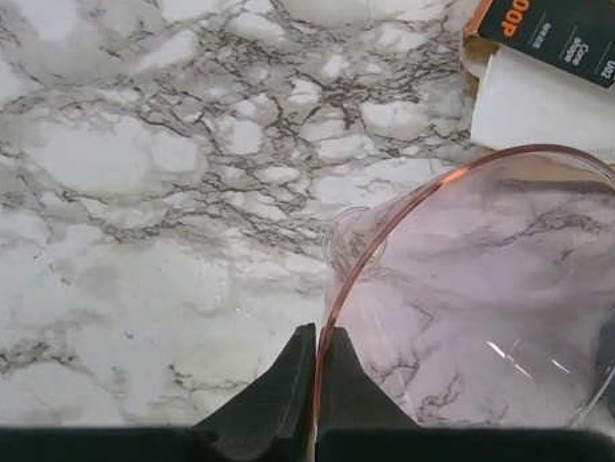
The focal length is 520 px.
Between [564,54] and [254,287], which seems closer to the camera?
[564,54]

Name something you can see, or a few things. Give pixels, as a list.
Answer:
- pink dripper [503,294]

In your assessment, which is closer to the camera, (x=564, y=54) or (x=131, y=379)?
(x=564, y=54)

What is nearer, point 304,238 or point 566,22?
point 566,22

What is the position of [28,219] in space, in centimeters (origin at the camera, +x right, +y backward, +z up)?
(-17.7, -34.6, 0.7)

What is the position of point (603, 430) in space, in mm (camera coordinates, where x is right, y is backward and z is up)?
(164, -270, -110)

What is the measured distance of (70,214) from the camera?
34.2cm

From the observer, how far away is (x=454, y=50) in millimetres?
307

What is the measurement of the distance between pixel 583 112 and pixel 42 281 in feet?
1.078

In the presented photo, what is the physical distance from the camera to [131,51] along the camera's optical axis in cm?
34.5

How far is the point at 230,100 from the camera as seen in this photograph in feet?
1.081

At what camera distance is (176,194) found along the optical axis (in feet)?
1.082

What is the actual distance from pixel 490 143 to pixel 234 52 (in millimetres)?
166

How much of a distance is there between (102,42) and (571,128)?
28.6 centimetres

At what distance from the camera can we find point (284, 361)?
114 millimetres

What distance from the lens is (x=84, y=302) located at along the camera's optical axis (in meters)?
0.334

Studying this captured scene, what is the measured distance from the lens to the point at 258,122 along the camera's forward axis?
325mm

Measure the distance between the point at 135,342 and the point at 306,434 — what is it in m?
0.275
